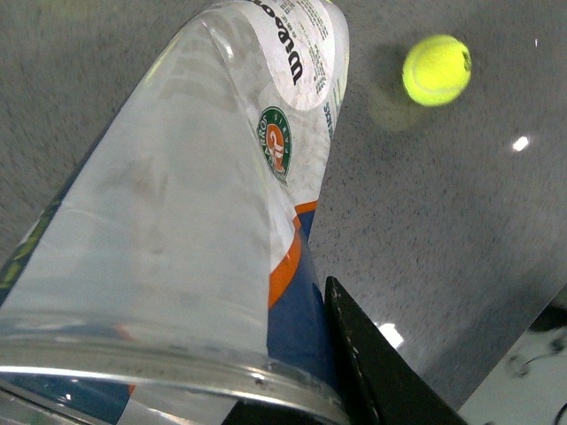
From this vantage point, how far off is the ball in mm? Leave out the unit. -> 350
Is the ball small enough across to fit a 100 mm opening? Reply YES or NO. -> YES
